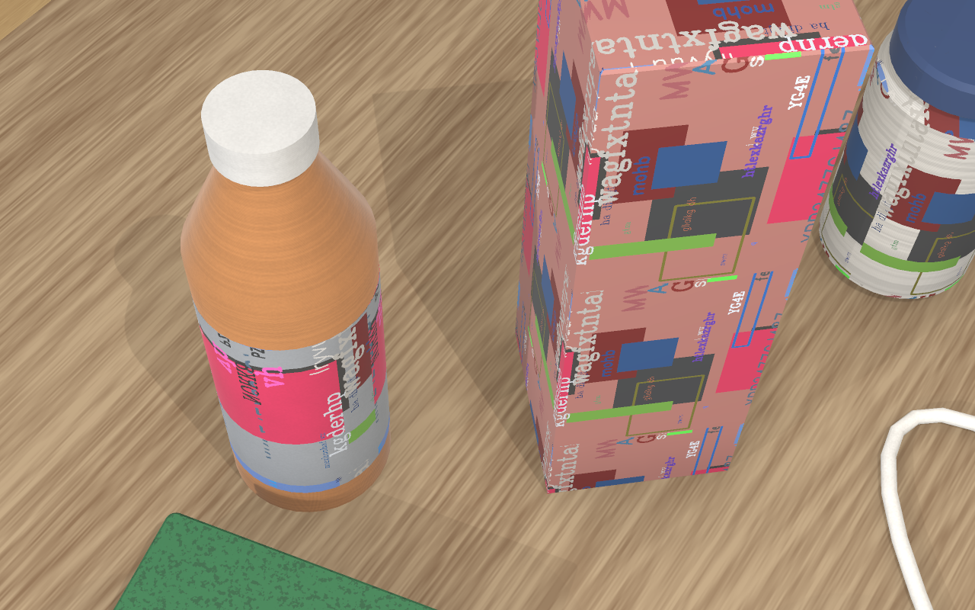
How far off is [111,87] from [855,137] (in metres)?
0.32

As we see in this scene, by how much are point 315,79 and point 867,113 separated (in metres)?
0.24

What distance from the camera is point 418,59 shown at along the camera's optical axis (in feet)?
2.03

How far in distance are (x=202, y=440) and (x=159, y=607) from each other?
0.08 m

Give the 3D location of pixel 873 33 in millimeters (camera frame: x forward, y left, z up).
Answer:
(636, -178, 126)

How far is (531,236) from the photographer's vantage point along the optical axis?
463mm

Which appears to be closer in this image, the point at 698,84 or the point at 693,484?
the point at 698,84

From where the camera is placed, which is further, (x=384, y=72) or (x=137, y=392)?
(x=384, y=72)

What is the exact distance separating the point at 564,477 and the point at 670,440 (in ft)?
0.13

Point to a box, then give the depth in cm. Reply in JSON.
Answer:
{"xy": [669, 219], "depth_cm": 37.2}

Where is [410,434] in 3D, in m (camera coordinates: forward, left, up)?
(0.509, 0.029, -0.048)

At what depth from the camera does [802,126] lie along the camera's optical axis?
1.144ft

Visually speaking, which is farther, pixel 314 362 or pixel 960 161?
pixel 960 161

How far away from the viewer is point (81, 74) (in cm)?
61.0

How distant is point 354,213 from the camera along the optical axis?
395mm

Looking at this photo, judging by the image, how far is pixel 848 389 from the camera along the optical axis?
52.5 centimetres

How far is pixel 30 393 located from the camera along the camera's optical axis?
51.5cm

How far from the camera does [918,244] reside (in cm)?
51.4
